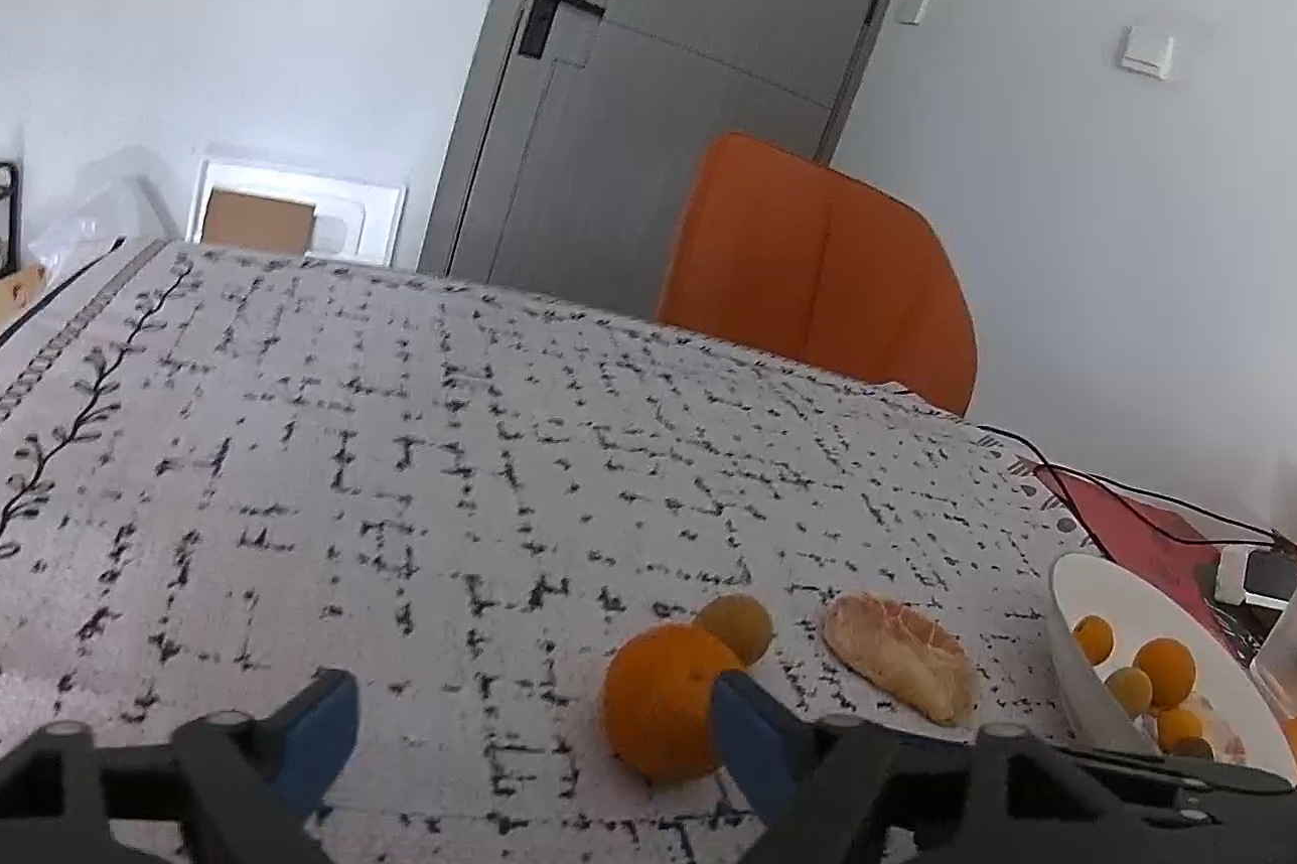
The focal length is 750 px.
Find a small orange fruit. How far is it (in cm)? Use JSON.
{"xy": [659, 680], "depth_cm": 18.5}
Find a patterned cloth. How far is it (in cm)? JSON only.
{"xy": [218, 475], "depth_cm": 24.2}
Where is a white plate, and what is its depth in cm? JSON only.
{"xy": [1085, 585], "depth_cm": 31.9}
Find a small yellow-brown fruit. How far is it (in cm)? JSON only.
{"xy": [737, 616], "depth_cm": 23.4}
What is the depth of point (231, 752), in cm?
8.7
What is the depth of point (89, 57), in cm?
120.3
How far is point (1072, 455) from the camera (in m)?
0.934
